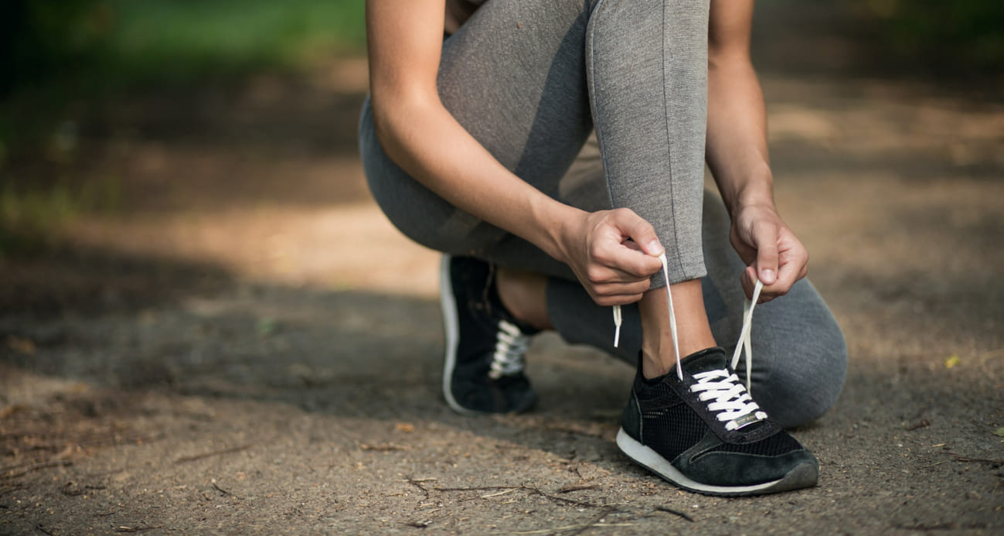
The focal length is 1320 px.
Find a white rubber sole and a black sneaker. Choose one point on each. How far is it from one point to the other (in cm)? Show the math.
White rubber sole: pixel (692, 485), depth ≈ 141.5 cm
Black sneaker: pixel (710, 432), depth ≈ 140.8 cm
Difference across the image ≈ 6.0 cm
Depth difference = 141.5 − 140.8 = 0.7 cm
Straight-line distance = √(difference across the image² + depth difference²) = √(6.0² + 0.7²) = 6.0 cm
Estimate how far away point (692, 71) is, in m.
1.436
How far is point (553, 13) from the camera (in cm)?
151.0
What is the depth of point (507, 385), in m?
1.769
